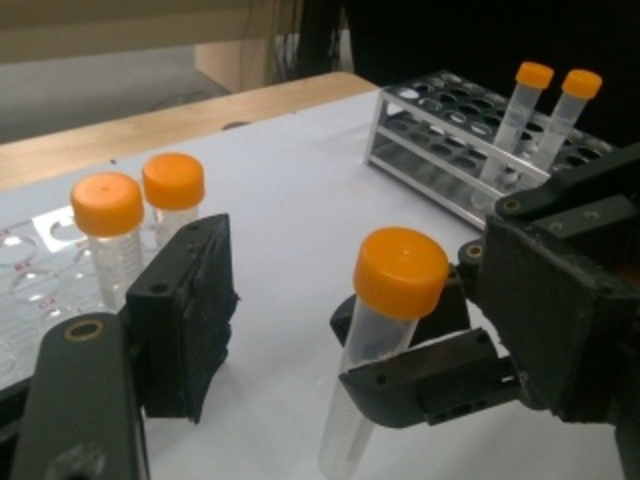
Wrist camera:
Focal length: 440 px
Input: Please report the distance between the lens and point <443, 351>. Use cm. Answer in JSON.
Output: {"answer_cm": 10.8}
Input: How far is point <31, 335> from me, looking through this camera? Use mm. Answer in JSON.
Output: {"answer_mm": 147}
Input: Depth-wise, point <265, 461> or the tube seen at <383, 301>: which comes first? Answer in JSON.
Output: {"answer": "tube seen at <383, 301>"}
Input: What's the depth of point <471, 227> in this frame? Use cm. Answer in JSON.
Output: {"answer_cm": 36.3}
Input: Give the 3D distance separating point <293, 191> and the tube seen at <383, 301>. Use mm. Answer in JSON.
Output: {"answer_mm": 273}
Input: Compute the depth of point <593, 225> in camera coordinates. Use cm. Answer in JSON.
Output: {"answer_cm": 12.1}
